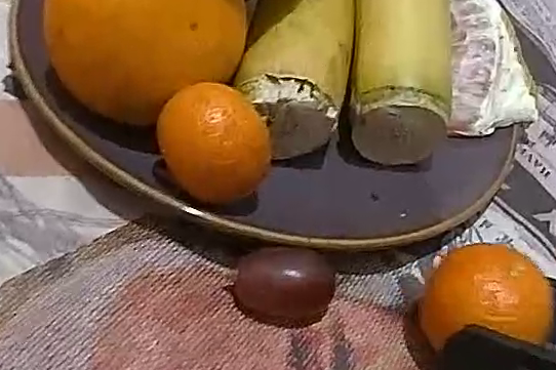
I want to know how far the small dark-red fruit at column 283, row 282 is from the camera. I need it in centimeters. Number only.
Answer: 16.2
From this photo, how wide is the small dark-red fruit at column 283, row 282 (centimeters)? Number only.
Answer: 2.7
